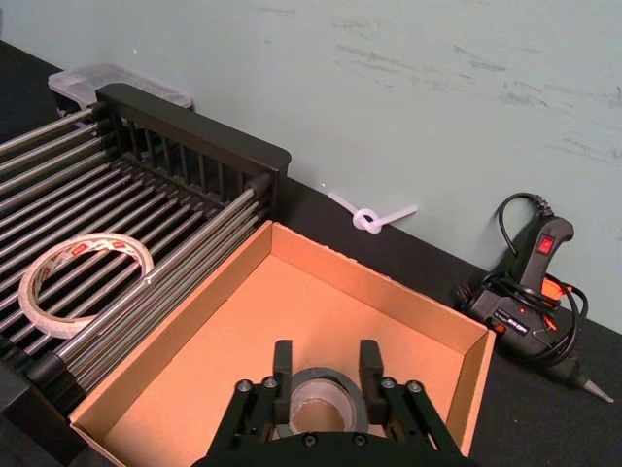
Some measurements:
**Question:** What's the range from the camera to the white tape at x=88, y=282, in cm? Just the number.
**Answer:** 30.2

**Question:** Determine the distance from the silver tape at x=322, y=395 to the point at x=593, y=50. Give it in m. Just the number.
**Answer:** 0.286

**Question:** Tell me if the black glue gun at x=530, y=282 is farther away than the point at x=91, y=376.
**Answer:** Yes.

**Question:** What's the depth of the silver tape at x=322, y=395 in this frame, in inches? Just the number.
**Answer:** 10.4

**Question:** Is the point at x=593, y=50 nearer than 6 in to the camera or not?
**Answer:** No.

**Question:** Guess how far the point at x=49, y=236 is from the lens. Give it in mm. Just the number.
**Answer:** 329

